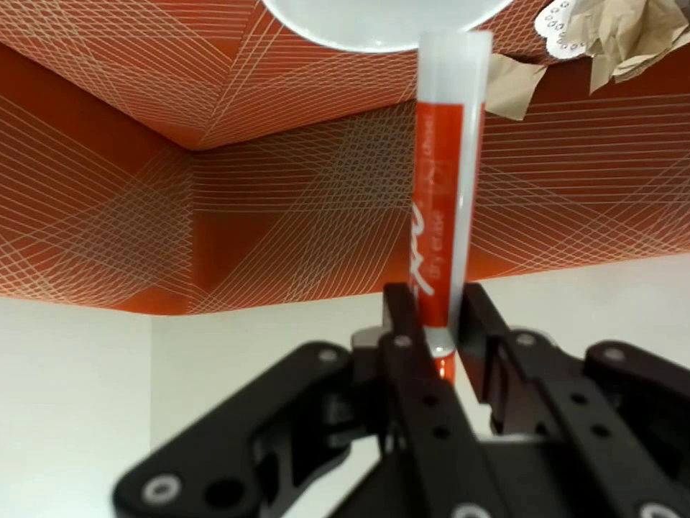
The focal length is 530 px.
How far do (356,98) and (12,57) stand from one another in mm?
549

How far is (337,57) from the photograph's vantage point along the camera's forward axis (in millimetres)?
846

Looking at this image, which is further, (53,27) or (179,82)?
(179,82)

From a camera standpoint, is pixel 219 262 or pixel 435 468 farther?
pixel 219 262

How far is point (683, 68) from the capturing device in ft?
2.785

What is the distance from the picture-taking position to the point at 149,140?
1021 millimetres

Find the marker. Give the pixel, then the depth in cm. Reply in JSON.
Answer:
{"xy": [441, 201], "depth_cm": 14.1}

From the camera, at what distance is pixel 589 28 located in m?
0.774

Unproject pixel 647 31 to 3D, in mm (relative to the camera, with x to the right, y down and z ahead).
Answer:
(415, -312, 733)

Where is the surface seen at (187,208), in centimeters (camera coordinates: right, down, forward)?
(-34.0, -11.0, 113.3)

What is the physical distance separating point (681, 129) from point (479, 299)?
889 millimetres

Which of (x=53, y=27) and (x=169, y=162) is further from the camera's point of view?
(x=169, y=162)

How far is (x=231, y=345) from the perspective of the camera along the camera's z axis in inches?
49.75

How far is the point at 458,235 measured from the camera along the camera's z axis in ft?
0.476

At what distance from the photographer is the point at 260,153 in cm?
110.6

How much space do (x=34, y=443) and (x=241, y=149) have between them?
71.0 cm

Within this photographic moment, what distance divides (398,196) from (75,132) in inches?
22.56

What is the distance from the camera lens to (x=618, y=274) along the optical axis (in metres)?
1.085
